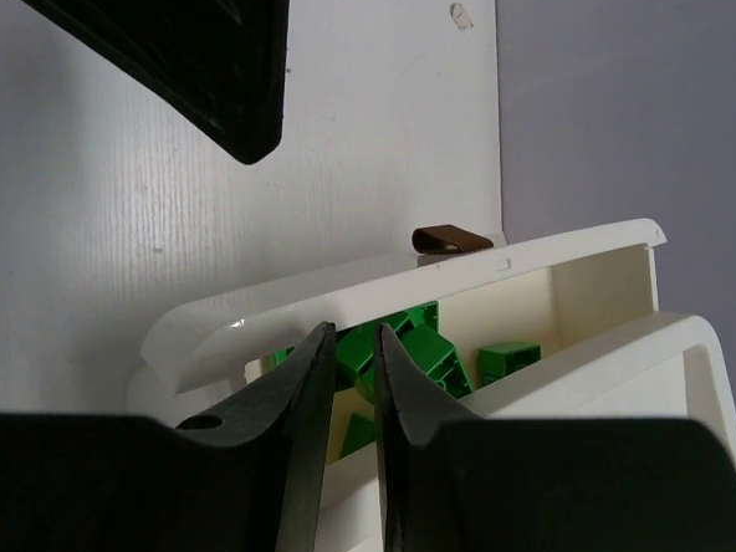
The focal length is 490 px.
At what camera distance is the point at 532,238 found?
0.495 metres

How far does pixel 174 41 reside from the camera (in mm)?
102

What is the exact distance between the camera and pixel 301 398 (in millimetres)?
88

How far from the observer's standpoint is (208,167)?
1.180 ft

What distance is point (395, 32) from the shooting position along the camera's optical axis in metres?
0.443

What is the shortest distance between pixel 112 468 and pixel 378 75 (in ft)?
1.468

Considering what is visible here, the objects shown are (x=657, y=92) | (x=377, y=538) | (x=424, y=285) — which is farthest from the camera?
(x=657, y=92)

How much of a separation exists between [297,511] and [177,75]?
92mm

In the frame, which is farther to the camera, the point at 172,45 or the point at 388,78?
the point at 388,78

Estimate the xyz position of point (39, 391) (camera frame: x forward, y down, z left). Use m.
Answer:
(0.307, 0.073, 0.208)

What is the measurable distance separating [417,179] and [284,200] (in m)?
0.137

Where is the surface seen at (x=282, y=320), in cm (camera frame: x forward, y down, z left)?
(15.4, 1.4, 2.7)

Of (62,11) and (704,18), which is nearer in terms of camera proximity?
(62,11)

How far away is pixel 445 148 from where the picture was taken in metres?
0.479

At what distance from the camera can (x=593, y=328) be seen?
29.9 centimetres

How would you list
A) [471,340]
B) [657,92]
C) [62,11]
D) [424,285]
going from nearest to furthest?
[62,11] < [424,285] < [471,340] < [657,92]

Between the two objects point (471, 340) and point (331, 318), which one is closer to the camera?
point (331, 318)

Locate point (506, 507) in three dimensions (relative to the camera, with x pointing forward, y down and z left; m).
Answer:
(0.030, 0.015, -0.009)

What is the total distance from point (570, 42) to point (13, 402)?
52.1 cm

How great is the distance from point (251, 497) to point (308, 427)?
0.034 metres

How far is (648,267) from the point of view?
0.269 meters

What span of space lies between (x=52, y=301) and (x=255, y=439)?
1.018 ft

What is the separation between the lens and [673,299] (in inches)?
15.15
